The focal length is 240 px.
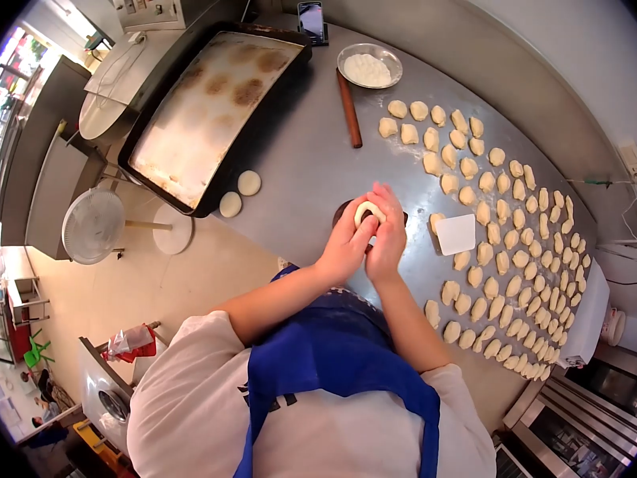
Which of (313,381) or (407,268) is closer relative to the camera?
(313,381)

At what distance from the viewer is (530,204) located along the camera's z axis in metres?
0.561

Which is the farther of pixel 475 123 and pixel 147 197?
pixel 147 197

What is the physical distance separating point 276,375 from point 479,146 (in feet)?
2.435

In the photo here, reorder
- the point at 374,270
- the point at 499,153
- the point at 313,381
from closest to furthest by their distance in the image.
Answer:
the point at 313,381 → the point at 374,270 → the point at 499,153

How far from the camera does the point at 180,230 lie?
1334mm

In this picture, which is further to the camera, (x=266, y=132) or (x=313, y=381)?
(x=266, y=132)

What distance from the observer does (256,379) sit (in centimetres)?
20.7

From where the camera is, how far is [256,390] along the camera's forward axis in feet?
0.625

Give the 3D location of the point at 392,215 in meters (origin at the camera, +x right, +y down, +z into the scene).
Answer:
(0.102, -0.032, 0.324)

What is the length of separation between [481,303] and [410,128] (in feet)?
1.756

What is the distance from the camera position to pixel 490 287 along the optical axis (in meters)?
0.563

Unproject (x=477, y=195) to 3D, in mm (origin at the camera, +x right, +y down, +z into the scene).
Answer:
(467, -127, 598)

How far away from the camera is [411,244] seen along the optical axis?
0.610 metres

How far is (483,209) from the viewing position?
0.567 m

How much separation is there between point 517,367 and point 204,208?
1115 millimetres

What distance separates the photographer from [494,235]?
56.9 cm

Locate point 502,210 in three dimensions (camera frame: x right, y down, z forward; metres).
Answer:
(0.546, -0.084, 0.568)

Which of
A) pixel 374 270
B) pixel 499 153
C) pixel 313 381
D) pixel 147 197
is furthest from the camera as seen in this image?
pixel 147 197

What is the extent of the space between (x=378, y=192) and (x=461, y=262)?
39.0 cm

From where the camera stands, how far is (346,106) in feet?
1.962

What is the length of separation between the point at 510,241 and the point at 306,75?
811 mm

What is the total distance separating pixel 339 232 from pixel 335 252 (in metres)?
0.029
